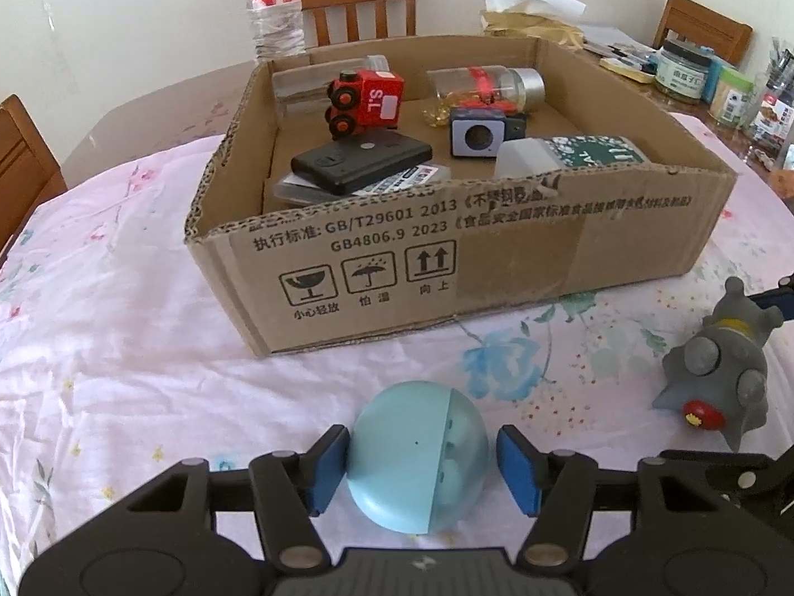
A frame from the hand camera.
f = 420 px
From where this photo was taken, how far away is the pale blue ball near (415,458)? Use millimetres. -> That's 135 millimetres.
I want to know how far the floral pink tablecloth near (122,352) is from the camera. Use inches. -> Estimated at 7.2 inches.
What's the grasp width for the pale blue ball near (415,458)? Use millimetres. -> That'd be about 50 millimetres.
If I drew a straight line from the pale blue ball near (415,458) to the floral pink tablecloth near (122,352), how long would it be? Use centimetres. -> Looks like 17.2 centimetres.
